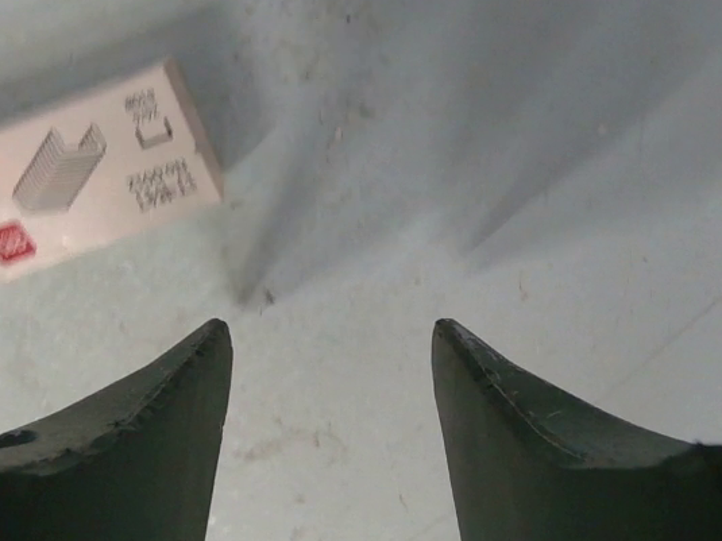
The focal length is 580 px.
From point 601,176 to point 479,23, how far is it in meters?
0.055

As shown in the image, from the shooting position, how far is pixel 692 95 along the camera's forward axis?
0.502 ft

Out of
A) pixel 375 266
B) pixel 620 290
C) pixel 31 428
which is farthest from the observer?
pixel 620 290

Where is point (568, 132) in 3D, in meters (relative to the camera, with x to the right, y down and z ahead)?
(0.053, -0.035, 0.151)

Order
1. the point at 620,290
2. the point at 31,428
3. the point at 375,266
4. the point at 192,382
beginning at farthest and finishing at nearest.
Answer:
the point at 620,290 > the point at 375,266 > the point at 192,382 > the point at 31,428

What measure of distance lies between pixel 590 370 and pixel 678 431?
0.172 ft

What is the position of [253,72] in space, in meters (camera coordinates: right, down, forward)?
(-0.025, -0.045, 0.129)

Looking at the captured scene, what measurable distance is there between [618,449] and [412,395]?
0.382 ft

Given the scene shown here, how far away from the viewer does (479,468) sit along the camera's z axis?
0.100 meters

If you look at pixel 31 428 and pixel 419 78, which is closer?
pixel 31 428

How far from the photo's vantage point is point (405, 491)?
7.99 inches

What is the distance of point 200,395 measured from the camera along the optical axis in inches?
4.48

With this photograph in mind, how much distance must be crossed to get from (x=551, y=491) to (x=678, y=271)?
0.446 feet

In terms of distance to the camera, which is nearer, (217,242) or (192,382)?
(192,382)

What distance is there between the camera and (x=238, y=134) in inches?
5.30

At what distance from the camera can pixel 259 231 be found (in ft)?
0.483

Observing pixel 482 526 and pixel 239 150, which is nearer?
pixel 482 526

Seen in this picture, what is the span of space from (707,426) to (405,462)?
0.369 feet

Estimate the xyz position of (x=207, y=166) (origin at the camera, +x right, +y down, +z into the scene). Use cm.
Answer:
(-3.3, -2.2, 12.1)

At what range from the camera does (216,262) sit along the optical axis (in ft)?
0.489

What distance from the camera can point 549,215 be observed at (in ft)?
0.529

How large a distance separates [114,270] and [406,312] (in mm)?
80

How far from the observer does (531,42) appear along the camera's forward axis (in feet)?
0.454
